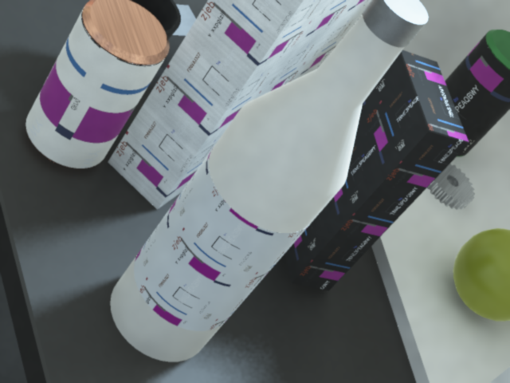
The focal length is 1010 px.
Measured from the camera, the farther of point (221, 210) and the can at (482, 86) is the can at (482, 86).
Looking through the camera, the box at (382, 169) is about 728 mm away.
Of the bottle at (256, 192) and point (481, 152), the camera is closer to the bottle at (256, 192).
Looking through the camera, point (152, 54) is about 697 mm away.
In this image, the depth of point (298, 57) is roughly 775 mm.
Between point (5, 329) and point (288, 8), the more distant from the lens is point (5, 329).
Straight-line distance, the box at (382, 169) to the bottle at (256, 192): 174 mm.
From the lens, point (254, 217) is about 591 mm away.
